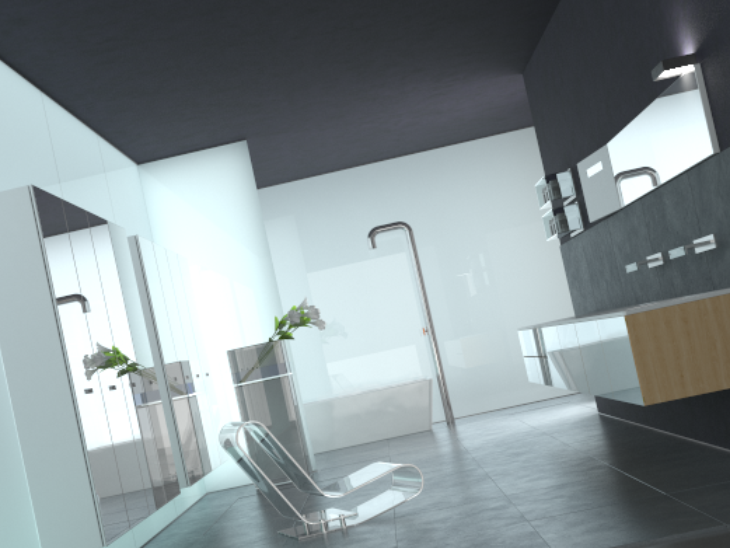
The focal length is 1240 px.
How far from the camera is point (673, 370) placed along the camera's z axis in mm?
7281

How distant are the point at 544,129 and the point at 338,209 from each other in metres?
5.02

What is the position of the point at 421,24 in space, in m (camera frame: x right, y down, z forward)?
(0.47, -2.11, 10.71)

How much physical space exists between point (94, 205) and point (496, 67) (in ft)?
15.2

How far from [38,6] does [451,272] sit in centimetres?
1038

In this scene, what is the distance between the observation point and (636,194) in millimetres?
9536

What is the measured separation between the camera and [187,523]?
36.1 ft

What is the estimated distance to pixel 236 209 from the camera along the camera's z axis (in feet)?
45.5

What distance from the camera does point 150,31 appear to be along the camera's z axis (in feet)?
29.8

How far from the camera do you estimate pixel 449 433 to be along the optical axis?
15.1 m

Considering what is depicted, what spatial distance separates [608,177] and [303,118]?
4.24 metres

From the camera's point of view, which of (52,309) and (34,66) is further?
(34,66)

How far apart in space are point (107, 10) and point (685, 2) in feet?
12.2

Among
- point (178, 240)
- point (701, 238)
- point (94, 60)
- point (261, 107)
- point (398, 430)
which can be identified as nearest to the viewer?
point (701, 238)

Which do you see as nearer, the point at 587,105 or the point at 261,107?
the point at 587,105

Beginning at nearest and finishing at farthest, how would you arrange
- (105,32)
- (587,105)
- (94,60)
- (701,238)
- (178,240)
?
(701,238), (105,32), (94,60), (587,105), (178,240)

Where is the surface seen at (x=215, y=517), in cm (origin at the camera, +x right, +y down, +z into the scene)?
(-134, 219, 1099)

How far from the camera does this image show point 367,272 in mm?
17641

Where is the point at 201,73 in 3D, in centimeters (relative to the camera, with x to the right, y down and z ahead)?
(-140, -171, 1061)

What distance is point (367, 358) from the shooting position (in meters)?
17.6

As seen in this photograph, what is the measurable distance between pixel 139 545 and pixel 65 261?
120 inches

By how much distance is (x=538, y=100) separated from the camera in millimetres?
13211

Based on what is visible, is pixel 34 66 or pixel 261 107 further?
pixel 261 107
